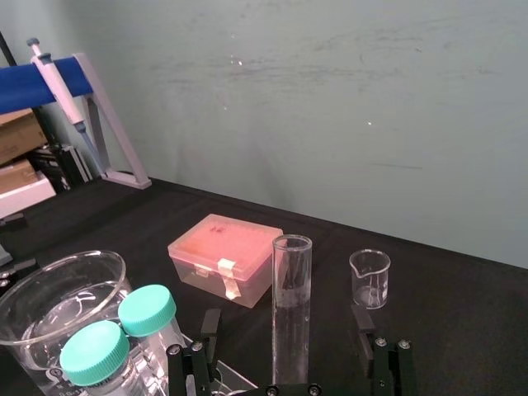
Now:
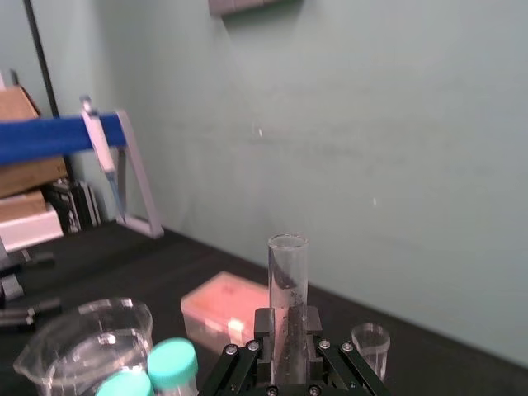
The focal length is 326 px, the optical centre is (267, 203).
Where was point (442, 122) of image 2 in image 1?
[440, 20]
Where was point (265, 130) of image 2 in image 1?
[245, 60]
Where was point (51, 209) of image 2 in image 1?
[42, 177]
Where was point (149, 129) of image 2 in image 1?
[123, 77]
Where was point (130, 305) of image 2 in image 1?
[98, 255]
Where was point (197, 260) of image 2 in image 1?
[187, 206]
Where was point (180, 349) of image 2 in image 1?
[153, 293]
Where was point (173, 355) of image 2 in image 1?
[145, 300]
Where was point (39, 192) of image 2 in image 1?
[26, 161]
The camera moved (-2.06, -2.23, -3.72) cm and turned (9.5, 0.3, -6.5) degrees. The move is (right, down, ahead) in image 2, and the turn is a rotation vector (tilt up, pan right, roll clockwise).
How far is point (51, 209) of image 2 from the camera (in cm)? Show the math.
Same point in image 1: (42, 177)
Lens distortion: small
With the camera's turn undone = (42, 177) rotated by (-9.5, -0.3, 6.5) degrees = (42, 206)
Disparity in x = 42 - 51 = -9 px, too small to triangulate
Depth ≈ 160.2 cm
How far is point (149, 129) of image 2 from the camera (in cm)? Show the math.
Same point in image 1: (123, 77)
Lens distortion: small
With the camera's turn undone = (123, 77) rotated by (-9.5, -0.3, 6.5) degrees = (140, 121)
Disparity in x = 140 - 149 = -9 px, too small to triangulate
Depth ≈ 119.1 cm
